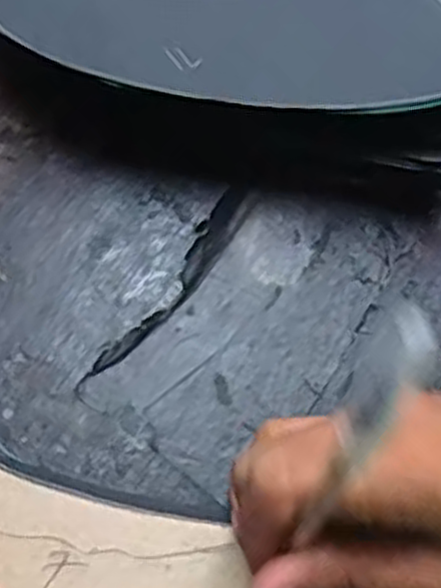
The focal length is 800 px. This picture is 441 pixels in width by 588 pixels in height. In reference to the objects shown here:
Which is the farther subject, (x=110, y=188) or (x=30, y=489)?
(x=110, y=188)

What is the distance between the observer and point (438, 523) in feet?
0.719

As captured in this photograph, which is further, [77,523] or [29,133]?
[29,133]

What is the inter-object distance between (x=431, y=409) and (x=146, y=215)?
14.8 centimetres

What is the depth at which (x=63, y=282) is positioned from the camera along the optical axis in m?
0.317

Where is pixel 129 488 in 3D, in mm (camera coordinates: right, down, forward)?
(-32, 70, 288)

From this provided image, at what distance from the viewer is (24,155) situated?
335mm

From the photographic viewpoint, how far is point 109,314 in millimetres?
312

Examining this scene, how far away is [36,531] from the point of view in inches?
11.02

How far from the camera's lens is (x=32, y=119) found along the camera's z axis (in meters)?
0.343

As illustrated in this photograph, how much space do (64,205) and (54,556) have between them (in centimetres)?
13.6

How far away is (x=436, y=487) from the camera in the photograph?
0.214 metres

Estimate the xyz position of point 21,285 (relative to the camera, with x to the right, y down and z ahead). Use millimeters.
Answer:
(-78, -3, 317)

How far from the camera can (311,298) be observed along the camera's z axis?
0.316 meters

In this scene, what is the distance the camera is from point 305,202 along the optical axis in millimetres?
329

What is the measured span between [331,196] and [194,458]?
0.391 feet

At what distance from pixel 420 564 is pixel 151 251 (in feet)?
0.520

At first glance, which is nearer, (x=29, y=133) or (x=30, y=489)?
(x=30, y=489)

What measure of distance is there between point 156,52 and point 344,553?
185 millimetres

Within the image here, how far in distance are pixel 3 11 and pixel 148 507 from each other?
0.185 m

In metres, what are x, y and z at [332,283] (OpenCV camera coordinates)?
(0.045, -0.004, 0.318)
